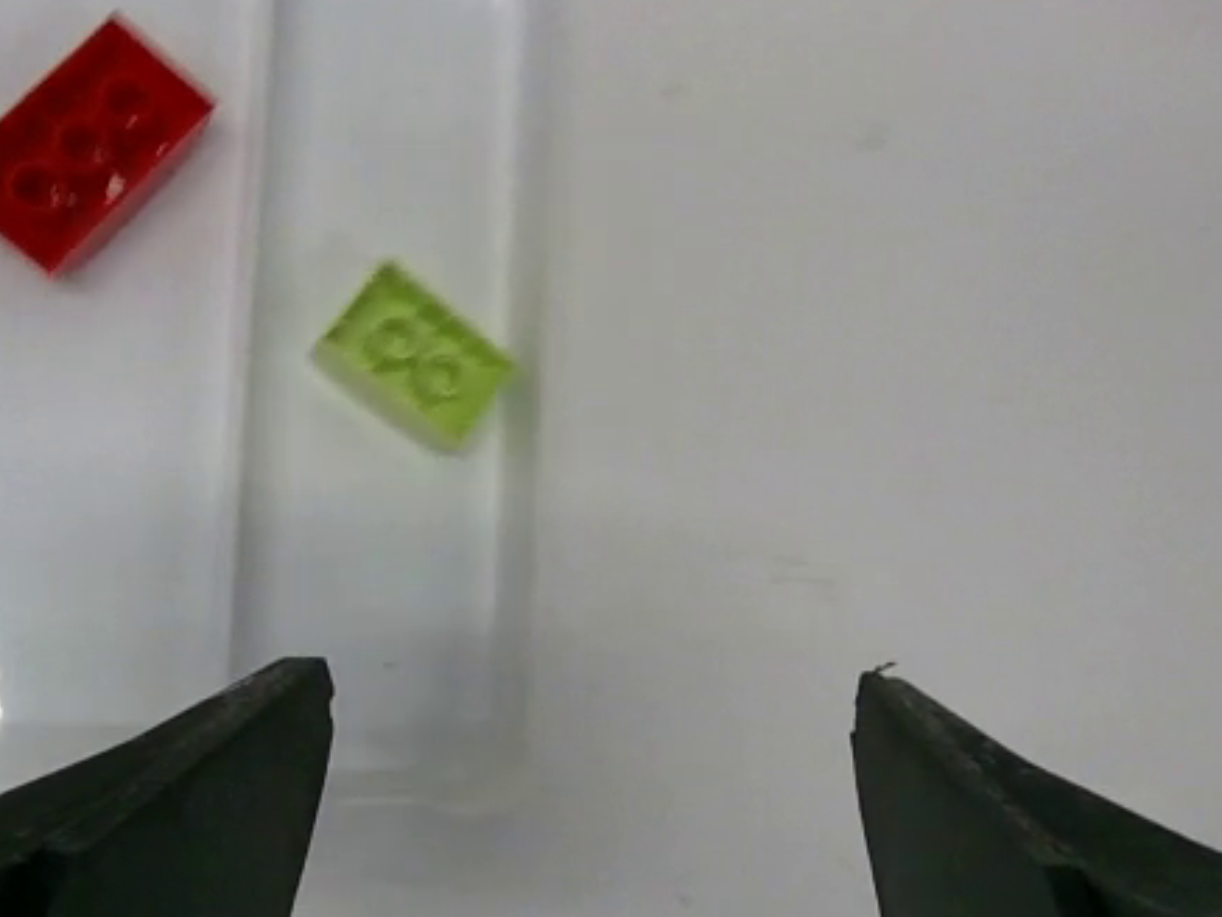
If a card slides sideways across the lens and the green brick @ <401, 350> is still visible after the red lego @ <99, 135> is hidden, which side did the card come from, left or right?
Answer:
left
Turn the image a quarter turn anticlockwise: which of the green brick @ <401, 350> or the red lego @ <99, 135> is then nearer the right-hand edge?
Answer:
the green brick
